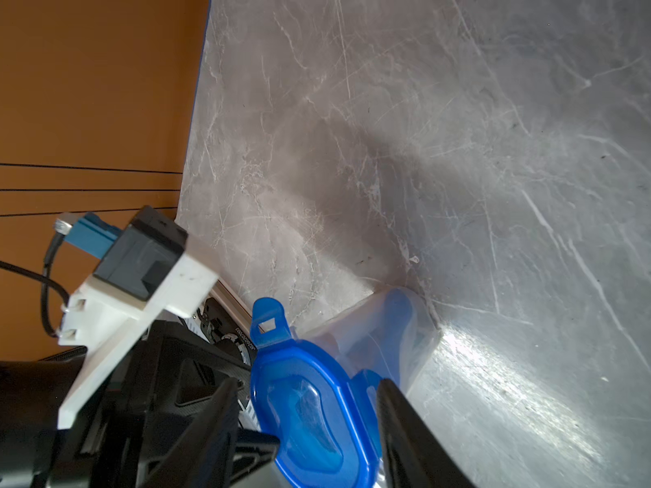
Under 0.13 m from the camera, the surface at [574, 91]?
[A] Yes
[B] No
B
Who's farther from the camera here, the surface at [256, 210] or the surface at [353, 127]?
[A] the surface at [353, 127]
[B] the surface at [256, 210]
B
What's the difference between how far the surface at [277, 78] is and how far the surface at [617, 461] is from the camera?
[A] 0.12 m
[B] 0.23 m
A
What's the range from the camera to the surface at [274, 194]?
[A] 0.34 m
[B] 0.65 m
A
